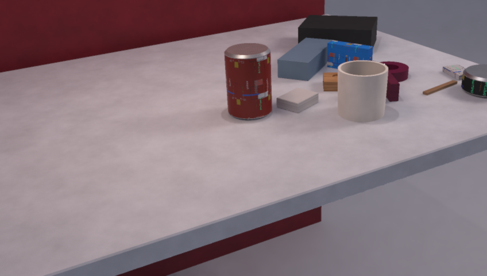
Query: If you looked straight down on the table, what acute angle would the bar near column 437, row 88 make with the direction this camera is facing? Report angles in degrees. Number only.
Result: 56
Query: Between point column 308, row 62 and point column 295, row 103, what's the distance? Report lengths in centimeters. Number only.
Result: 15
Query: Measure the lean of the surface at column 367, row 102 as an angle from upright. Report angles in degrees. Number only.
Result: 1
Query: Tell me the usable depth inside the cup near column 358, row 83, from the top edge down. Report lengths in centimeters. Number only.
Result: 7
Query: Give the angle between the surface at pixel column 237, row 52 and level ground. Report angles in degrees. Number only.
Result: 2
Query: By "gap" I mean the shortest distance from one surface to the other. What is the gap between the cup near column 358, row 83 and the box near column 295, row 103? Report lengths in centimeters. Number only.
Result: 4
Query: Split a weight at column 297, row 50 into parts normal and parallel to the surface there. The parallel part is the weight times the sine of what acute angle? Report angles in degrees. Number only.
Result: 0
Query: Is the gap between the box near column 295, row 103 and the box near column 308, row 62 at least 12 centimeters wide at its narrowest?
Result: Nope.
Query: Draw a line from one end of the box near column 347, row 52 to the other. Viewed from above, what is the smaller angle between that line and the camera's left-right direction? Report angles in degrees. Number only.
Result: 38
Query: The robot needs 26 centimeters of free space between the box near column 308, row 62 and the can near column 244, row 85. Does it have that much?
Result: Nope.
